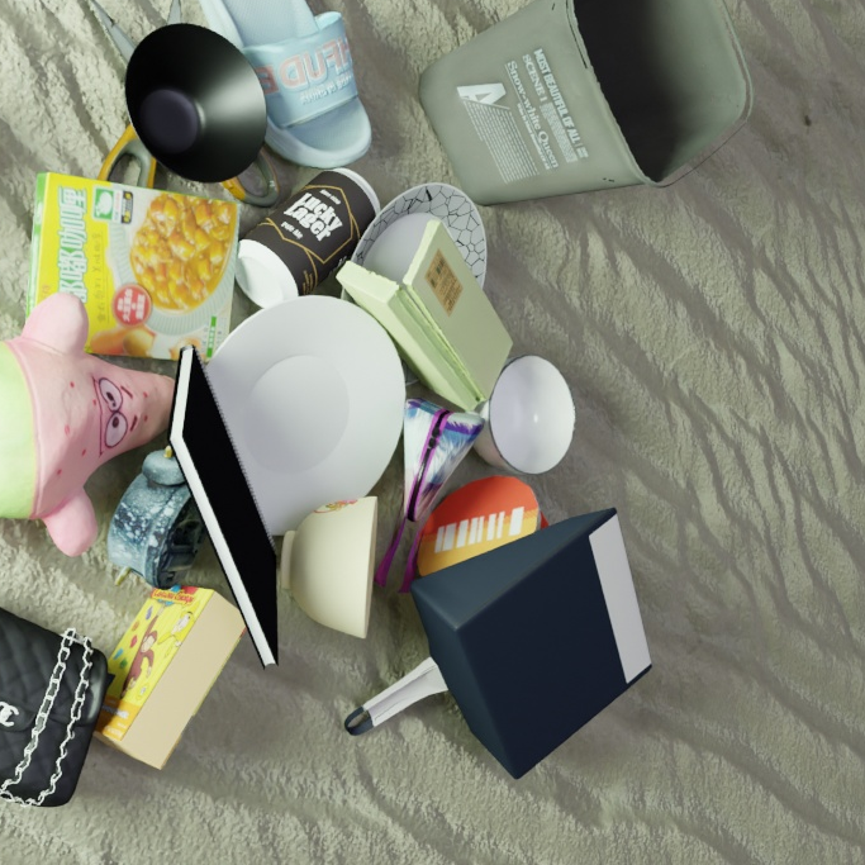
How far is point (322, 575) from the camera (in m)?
0.937
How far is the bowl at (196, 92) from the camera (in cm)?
91.4
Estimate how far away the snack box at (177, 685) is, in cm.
88.0
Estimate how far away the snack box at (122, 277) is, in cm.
90.8
